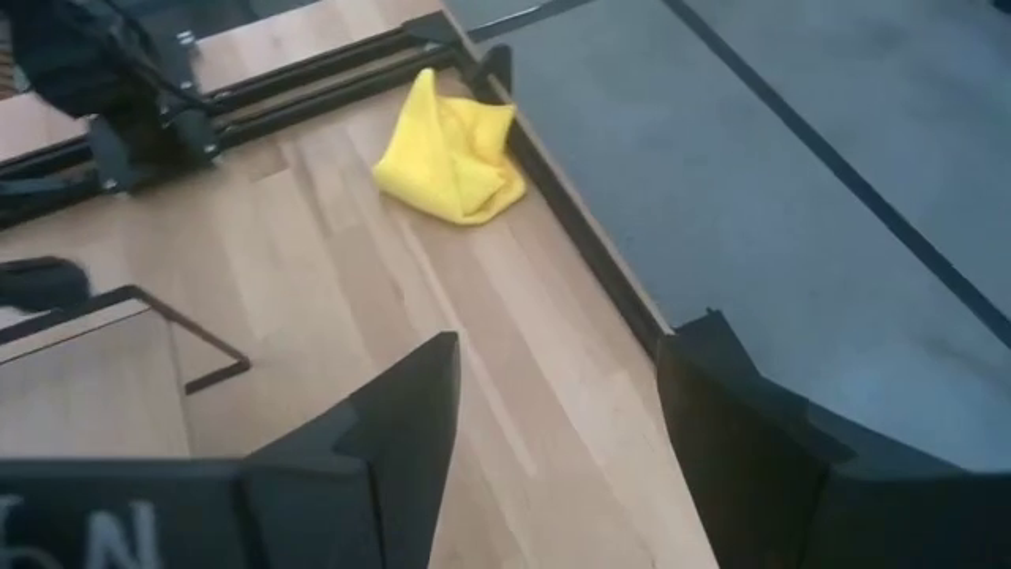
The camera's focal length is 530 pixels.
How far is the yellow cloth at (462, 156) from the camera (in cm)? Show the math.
Actual size: about 15.4 cm
Opposite edges: (397, 127), (523, 183)
Size in pixels = sqrt((523 - 397)^2 + (183 - 127)^2) = 138 px
Distance from the camera = focal length * actual size / size in pixels = 530 * 15.4 / 138 = 59.1 cm
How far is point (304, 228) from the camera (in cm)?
56.9
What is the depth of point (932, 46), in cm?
195.4
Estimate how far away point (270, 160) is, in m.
0.61
